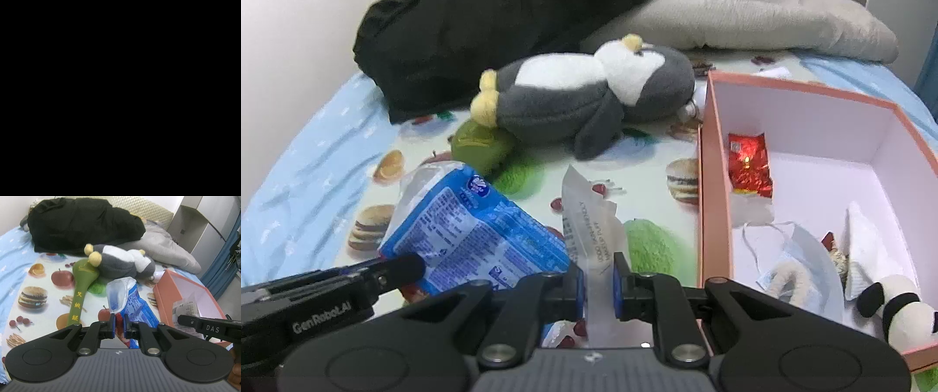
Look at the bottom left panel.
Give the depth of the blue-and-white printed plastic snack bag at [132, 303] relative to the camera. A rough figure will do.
The distance between the lens and the blue-and-white printed plastic snack bag at [132, 303] is 18 cm.
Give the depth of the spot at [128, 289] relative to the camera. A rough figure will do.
The distance between the lens and the spot at [128, 289] is 17 cm.
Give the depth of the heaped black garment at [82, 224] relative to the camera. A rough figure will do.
The distance between the lens and the heaped black garment at [82, 224] is 45 cm.
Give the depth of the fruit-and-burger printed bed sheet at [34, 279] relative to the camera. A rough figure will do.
The distance between the lens and the fruit-and-burger printed bed sheet at [34, 279] is 31 cm.
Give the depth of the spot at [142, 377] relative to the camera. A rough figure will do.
The distance between the lens and the spot at [142, 377] is 4 cm.
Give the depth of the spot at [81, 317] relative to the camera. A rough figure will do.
The distance between the lens and the spot at [81, 317] is 29 cm.
